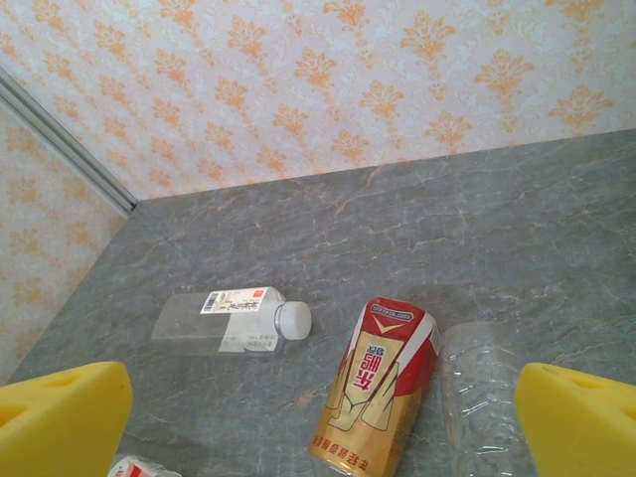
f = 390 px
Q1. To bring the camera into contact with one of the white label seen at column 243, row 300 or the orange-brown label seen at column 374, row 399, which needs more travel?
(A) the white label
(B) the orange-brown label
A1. (A)

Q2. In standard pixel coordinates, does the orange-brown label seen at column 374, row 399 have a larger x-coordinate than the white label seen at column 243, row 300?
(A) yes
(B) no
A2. (A)

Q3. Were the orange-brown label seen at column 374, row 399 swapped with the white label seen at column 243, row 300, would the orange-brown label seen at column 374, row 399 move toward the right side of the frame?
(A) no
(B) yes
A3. (A)

